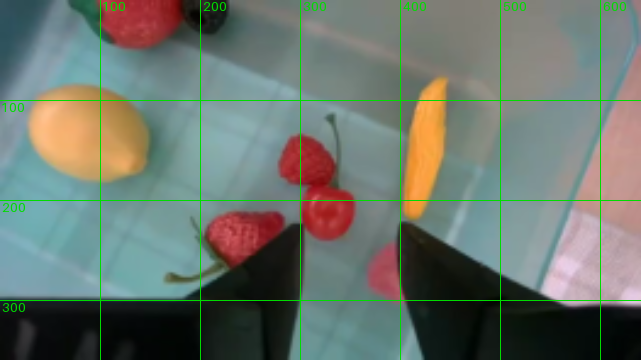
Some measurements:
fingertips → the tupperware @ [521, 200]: 9 centimeters
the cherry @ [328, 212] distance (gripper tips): 3 centimeters
